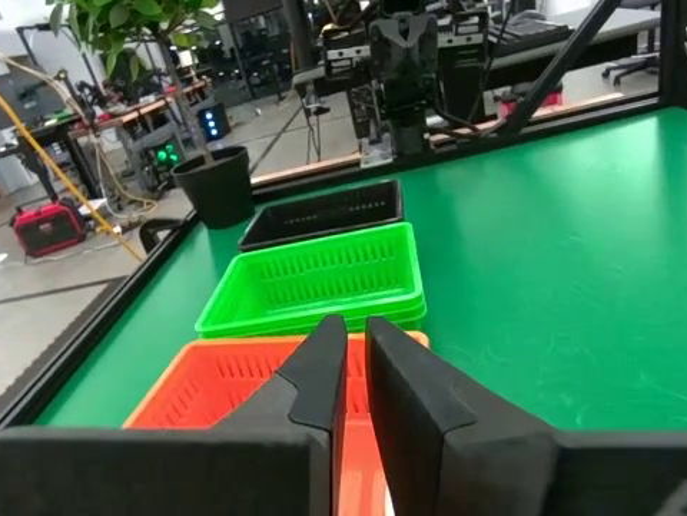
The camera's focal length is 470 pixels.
Prompt: What's the distance to the spot at [348, 164] from the camera position?
Response: 75.8 cm, roughly.

Prompt: What's the distance to the spot at [460, 307] from the camera position?
Response: 37.9 cm, roughly.

Prompt: What's the distance to the spot at [269, 36] from the camera position?
Response: 427.6 cm, roughly.

Prompt: What's the distance to the spot at [100, 439] from the camera position?
Response: 3.4 cm, roughly.

